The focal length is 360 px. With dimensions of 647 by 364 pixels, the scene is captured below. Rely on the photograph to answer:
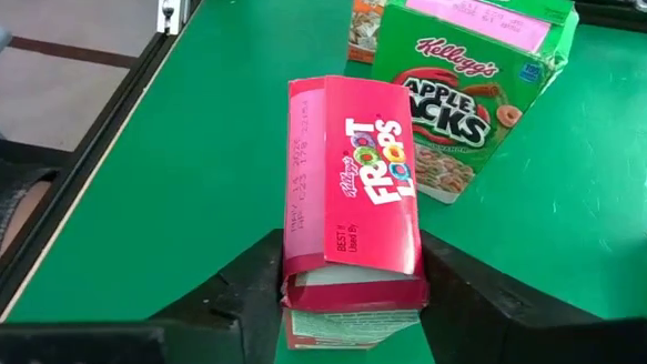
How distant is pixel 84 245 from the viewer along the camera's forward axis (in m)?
0.21

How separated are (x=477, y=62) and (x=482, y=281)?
11.0 cm

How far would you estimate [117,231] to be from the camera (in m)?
0.22

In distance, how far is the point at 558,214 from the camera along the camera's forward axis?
9.32 inches

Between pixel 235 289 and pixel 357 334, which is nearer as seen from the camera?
pixel 235 289

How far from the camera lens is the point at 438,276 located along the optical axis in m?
0.08

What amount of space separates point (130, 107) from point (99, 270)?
4.93 inches

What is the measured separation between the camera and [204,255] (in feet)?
0.70

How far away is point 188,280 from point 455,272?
171 mm

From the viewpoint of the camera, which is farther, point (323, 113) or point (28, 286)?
point (28, 286)

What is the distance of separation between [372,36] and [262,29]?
4.11 inches

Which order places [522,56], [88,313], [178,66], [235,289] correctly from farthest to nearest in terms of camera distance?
[178,66], [88,313], [522,56], [235,289]

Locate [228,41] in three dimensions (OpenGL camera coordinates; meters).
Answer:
(-0.082, 0.120, -0.312)

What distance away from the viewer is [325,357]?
0.19 meters

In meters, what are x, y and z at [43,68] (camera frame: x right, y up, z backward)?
(-1.066, 0.433, -1.374)

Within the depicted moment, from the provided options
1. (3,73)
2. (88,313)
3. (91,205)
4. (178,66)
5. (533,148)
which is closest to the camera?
(88,313)

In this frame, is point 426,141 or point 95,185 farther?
point 95,185

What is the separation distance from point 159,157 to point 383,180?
0.654ft

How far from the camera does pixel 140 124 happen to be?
26.2cm

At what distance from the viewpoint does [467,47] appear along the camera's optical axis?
14.9cm

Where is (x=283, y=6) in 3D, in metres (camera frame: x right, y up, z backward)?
(-0.037, 0.164, -0.341)

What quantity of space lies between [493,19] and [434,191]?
113mm

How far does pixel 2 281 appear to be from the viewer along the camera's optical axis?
0.658 feet
